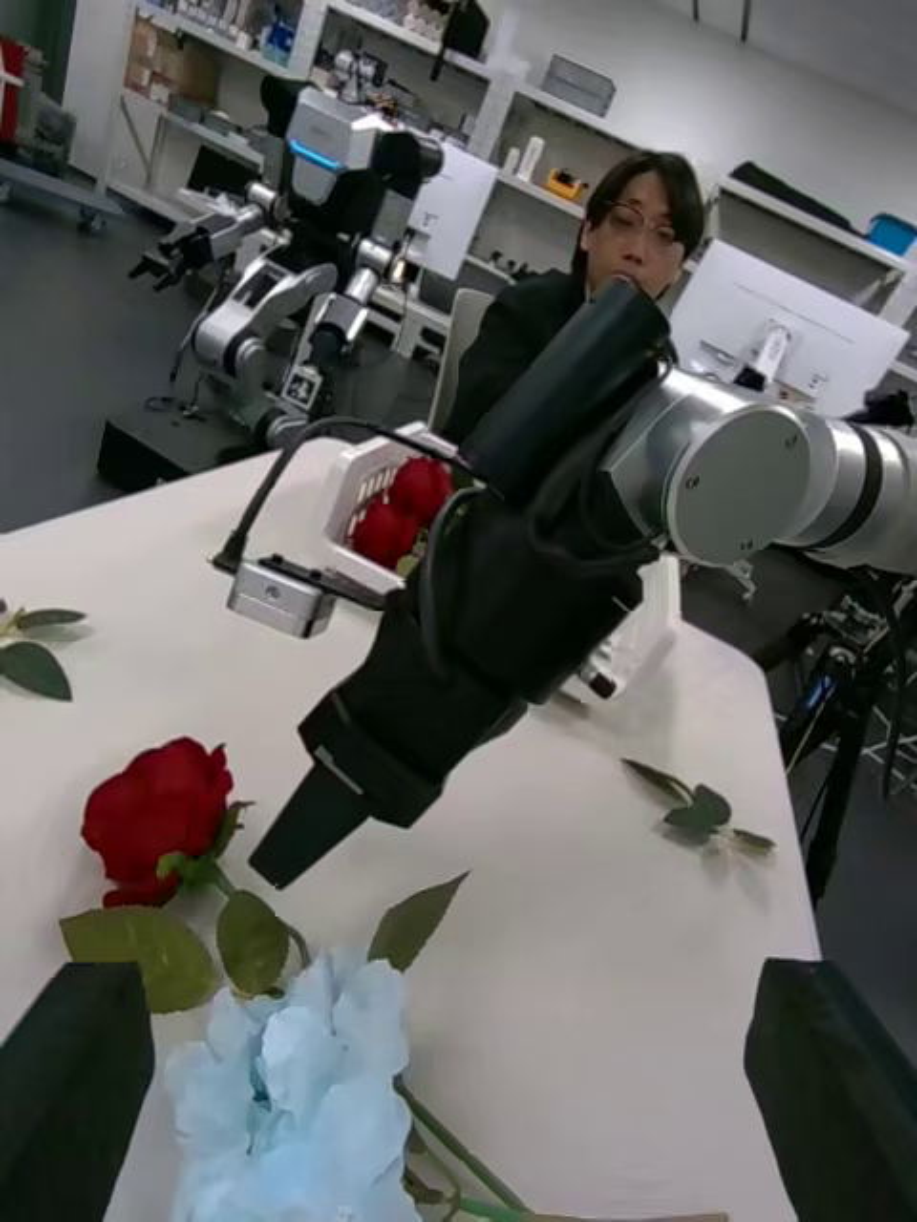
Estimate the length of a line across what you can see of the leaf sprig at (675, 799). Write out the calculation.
True span ≈ 13.7 cm
Endpoints: (625, 765), (758, 854)
Span in the image = sqrt((758 - 625)^2 + (854 - 765)^2) = 160 px
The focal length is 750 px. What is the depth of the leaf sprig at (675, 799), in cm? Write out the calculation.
Distance = focal length * true span / span in the image = 750 * 13.7 / 160 = 64.2 cm
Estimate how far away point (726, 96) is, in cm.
500.4
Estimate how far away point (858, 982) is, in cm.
185.3
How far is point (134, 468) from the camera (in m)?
2.281
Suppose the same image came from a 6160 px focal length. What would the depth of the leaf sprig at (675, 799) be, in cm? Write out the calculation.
Distance = focal length * true span / span in the image = 6160 * 13.7 / 160 = 527.5 cm
